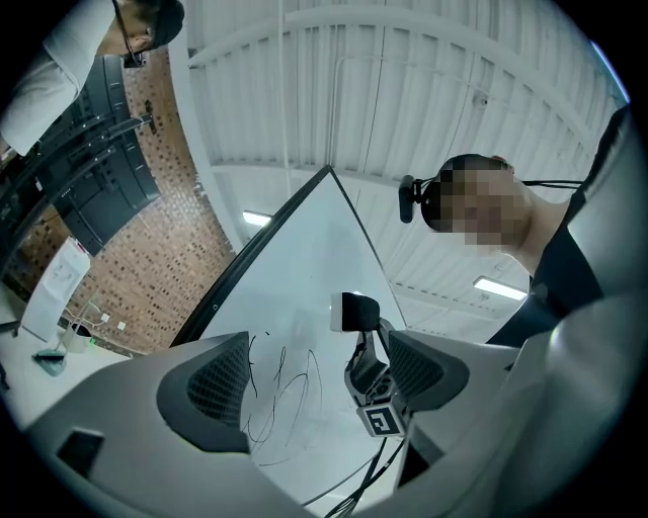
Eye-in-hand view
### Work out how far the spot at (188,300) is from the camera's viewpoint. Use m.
1.98 meters

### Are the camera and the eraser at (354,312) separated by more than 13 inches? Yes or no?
no

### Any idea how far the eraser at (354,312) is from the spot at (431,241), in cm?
212 centimeters

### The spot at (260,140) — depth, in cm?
152 centimeters

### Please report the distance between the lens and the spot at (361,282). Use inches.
19 inches

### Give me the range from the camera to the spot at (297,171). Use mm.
1521 millimeters

